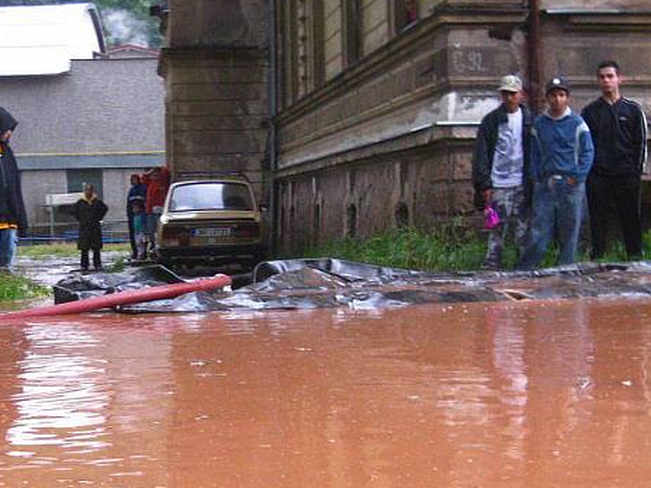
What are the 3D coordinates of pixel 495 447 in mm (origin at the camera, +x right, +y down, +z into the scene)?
(470, 564, 4033)

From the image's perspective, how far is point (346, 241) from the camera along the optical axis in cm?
1722

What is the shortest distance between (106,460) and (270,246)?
968 inches

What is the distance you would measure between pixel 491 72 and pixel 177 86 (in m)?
18.7

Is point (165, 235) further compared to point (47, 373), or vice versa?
point (165, 235)

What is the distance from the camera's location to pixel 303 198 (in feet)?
80.3

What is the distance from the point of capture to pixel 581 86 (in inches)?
572

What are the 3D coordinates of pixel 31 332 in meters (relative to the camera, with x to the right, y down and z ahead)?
(-1.64, 0.49, 8.10)

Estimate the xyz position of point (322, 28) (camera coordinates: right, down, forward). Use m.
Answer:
(-0.05, -3.33, 22.82)

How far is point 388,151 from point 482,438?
12.4m

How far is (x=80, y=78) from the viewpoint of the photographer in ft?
197

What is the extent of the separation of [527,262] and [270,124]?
56.8 feet

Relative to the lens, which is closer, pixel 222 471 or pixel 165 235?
pixel 222 471

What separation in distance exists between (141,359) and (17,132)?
53.8m

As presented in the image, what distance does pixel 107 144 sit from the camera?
59832 mm

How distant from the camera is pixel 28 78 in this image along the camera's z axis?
59.6 m

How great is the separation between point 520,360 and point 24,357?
2.28 meters

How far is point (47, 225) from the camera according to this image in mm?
57200

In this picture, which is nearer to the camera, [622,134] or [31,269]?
[622,134]

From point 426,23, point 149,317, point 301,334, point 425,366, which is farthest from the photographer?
point 426,23

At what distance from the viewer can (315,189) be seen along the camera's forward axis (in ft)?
75.1

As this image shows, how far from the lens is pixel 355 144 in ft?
61.0

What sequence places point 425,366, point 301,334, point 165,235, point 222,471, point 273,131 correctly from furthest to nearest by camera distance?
1. point 273,131
2. point 165,235
3. point 301,334
4. point 425,366
5. point 222,471
